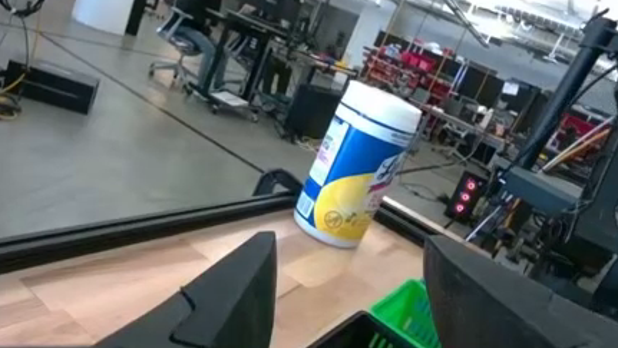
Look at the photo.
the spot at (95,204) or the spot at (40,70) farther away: The spot at (40,70)
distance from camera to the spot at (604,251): 65.6 cm
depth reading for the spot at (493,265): 8.6 cm
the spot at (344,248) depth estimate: 68.4 cm
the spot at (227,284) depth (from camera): 7.7 cm
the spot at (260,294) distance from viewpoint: 8.4 cm
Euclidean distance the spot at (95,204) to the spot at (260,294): 215.0 cm
